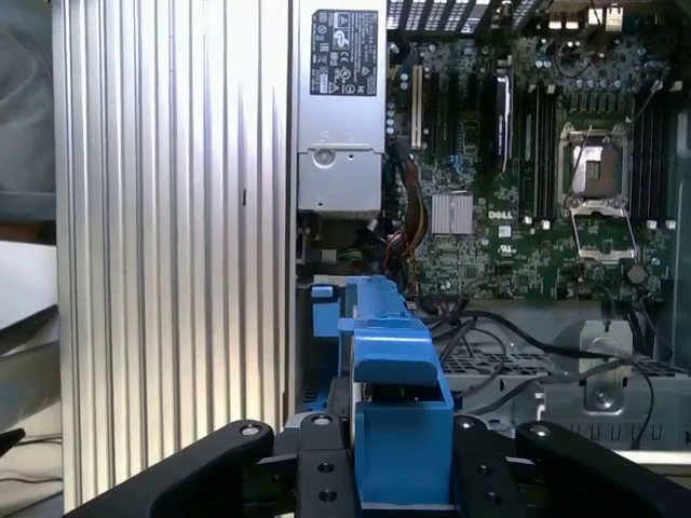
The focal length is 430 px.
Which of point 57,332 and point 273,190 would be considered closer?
point 273,190

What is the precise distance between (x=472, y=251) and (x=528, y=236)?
0.211 feet

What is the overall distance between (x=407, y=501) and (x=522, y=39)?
0.489m

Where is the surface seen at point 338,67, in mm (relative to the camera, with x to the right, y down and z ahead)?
(-5, -148, 320)

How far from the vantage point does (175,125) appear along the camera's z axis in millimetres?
486

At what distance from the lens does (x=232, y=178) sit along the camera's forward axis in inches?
19.35

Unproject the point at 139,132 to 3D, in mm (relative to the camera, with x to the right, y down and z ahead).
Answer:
(-235, -152, 487)

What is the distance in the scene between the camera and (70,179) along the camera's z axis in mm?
488

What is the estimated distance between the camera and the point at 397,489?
101 millimetres

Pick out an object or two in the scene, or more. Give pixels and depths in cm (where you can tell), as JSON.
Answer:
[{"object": "slatted table", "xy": [163, 216], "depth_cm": 48.9}, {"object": "disk", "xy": [394, 368], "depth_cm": 10.3}, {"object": "main board", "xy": [518, 162]}, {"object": "power box", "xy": [340, 108], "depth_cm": 32.1}]

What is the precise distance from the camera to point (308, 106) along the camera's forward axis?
321 mm

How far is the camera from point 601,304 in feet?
1.573

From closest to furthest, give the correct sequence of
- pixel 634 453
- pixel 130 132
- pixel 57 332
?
pixel 634 453
pixel 130 132
pixel 57 332

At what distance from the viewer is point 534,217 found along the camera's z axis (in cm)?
45.5

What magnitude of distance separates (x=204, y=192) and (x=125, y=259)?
4.70 inches

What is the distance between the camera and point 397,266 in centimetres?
42.1

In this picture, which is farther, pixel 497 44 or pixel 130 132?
pixel 130 132

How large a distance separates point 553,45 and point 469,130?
0.409 feet
